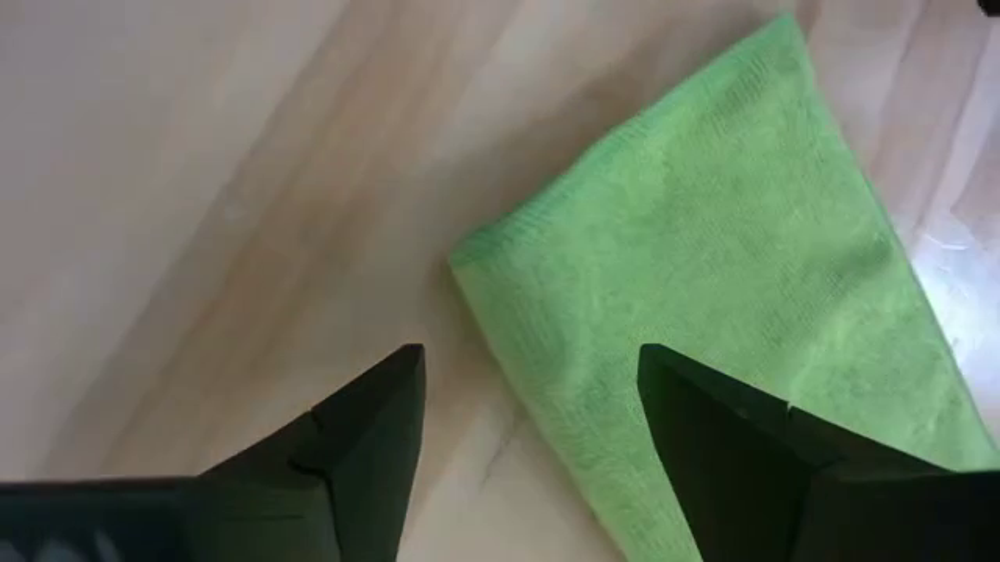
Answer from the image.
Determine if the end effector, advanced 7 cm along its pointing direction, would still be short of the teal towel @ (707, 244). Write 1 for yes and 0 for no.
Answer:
0
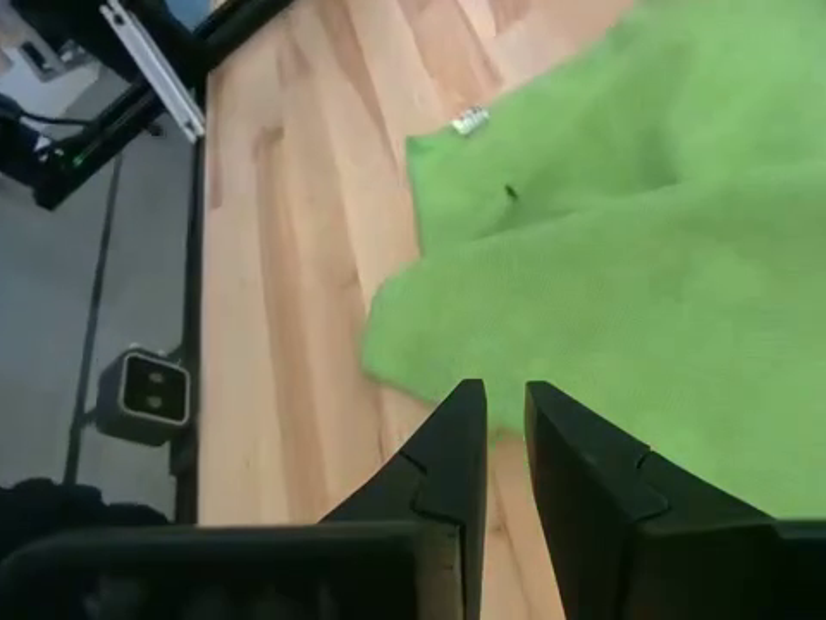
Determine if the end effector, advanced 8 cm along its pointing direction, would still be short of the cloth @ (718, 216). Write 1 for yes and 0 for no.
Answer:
1
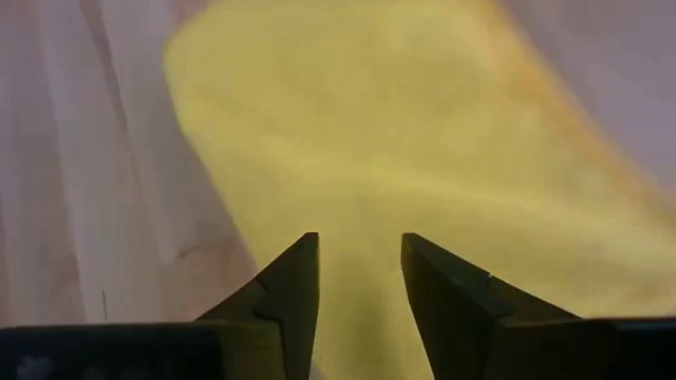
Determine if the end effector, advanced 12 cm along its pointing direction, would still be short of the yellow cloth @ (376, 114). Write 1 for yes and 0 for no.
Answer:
0
